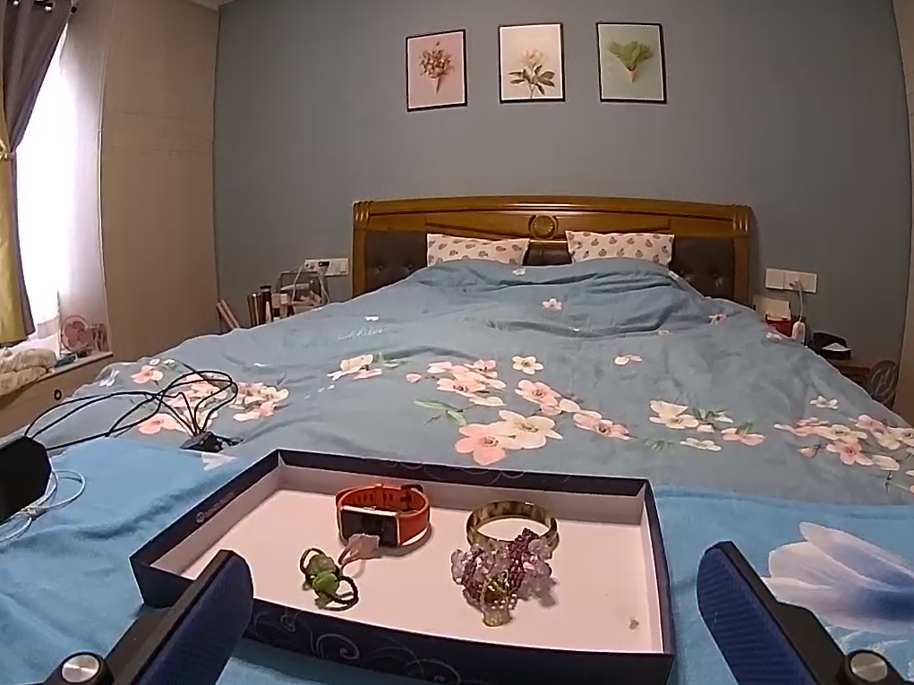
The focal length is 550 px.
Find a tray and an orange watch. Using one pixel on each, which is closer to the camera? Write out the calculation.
Tray: at (605, 632), depth: about 26.8 cm
Orange watch: at (391, 515), depth: about 34.6 cm
Comparison: 26.8 < 34.6
Answer: tray
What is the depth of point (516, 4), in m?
2.047
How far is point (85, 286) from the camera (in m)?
2.116
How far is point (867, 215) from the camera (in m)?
1.911
